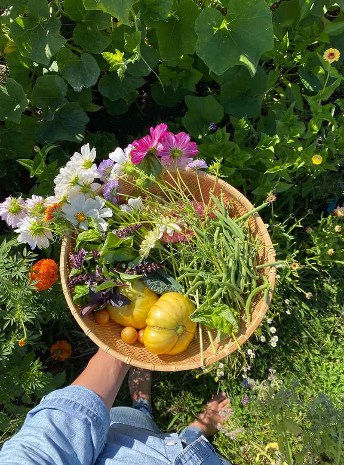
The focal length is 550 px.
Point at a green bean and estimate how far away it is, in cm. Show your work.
Location: (250, 300)
Opposite edges: (246, 317), (262, 284)
Apparent size = √((262 - 246)² + (317 - 284)²) = 37 px
Real size ≈ 6.1 cm
Distance from the camera = focal length · real size / apparent size = 550 · 6.1 / 37 = 90.7 cm
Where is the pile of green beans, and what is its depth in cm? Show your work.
Location: (228, 263)
Opposite edges: (222, 197), (236, 331)
Apparent size = √((236 - 222)² + (331 - 197)²) = 135 px
Real size ≈ 22.7 cm
Distance from the camera = focal length · real size / apparent size = 550 · 22.7 / 135 = 92.5 cm
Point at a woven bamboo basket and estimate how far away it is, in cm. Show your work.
Location: (193, 350)
Opposite edges: (113, 355), (256, 214)
Apparent size = √((256 - 113)² + (355 - 214)²) = 201 px
Real size ≈ 35.0 cm
Distance from the camera = focal length · real size / apparent size = 550 · 35.0 / 201 = 95.8 cm
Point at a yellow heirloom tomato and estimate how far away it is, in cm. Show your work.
Location: (170, 324)
Opposite edges: (160, 353), (180, 294)
Apparent size = √((180 - 160)² + (353 - 294)²) = 62 px
Real size ≈ 10.5 cm
Distance from the camera = focal length · real size / apparent size = 550 · 10.5 / 62 = 93.1 cm
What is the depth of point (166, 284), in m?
0.96
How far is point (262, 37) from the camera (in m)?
0.95
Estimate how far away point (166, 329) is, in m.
0.90
